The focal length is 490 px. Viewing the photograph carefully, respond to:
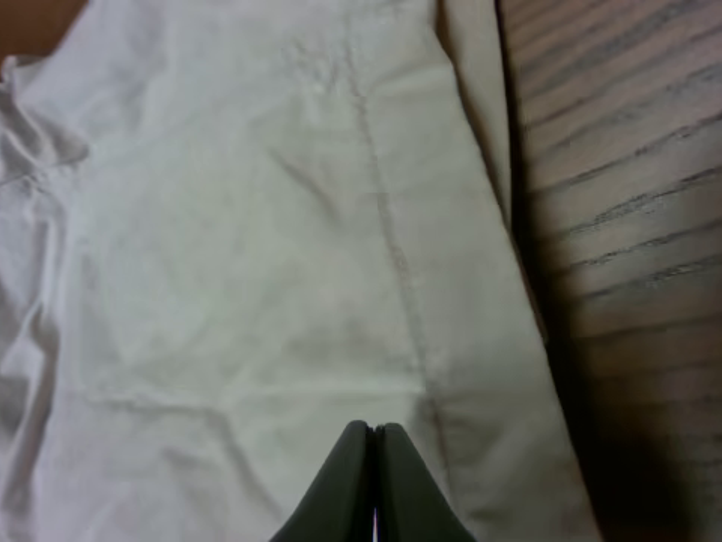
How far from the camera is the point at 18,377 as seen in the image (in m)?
0.262

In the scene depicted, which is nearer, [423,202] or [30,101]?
[423,202]

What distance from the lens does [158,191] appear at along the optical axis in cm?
20.6

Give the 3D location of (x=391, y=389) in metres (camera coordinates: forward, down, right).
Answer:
(0.148, 0.036, 0.009)

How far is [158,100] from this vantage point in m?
0.205

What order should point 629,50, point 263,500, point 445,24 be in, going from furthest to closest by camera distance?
point 263,500
point 445,24
point 629,50

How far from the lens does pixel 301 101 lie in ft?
0.547

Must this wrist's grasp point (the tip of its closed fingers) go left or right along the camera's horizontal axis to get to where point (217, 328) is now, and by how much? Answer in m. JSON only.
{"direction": "left", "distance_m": 0.057}

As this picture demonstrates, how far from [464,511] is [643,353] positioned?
64mm

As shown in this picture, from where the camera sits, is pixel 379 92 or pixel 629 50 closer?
pixel 629 50

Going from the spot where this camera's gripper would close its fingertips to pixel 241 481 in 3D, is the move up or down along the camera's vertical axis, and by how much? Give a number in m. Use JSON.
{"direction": "down", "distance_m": 0.042}

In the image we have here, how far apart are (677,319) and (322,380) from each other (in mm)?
104

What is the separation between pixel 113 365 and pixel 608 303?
0.662ft

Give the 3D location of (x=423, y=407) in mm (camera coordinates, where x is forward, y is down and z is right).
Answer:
(141, 39, 18)

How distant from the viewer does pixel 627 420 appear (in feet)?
0.407

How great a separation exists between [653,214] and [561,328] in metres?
0.037

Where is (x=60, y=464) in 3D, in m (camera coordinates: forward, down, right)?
(0.235, 0.092, -0.143)

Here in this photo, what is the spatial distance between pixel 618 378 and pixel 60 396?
9.64 inches

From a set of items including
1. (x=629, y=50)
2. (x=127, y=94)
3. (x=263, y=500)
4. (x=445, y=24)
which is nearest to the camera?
(x=629, y=50)

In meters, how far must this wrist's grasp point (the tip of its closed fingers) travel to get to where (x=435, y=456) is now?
0.051

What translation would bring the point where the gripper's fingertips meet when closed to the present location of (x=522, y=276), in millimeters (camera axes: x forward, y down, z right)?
(36, -33, 41)

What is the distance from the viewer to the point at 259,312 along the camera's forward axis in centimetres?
17.7

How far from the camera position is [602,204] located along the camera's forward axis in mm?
122

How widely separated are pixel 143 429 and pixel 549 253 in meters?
0.177

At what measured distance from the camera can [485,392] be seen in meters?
0.134

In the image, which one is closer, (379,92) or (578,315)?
(578,315)

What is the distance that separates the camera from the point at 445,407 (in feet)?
0.452
